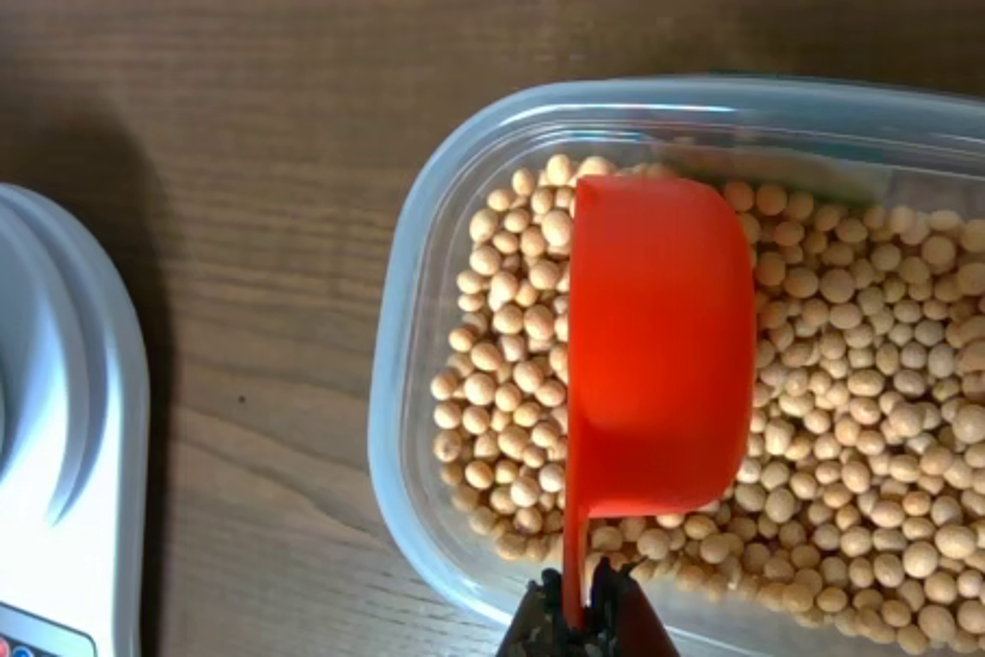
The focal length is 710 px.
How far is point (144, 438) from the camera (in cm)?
26.2
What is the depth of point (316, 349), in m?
0.247
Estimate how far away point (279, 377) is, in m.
0.253
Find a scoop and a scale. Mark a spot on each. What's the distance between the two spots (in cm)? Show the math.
Scoop: at (659, 257), depth ~ 10.9 cm
Scale: at (7, 597), depth ~ 27.5 cm
Difference across the image ~ 25.5 cm
Depth difference = 27.5 - 10.9 = 16.6 cm
Straight-line distance = sqrt(difference across the image**2 + depth difference**2) = sqrt(25.5**2 + 16.6**2) = 30.4 cm
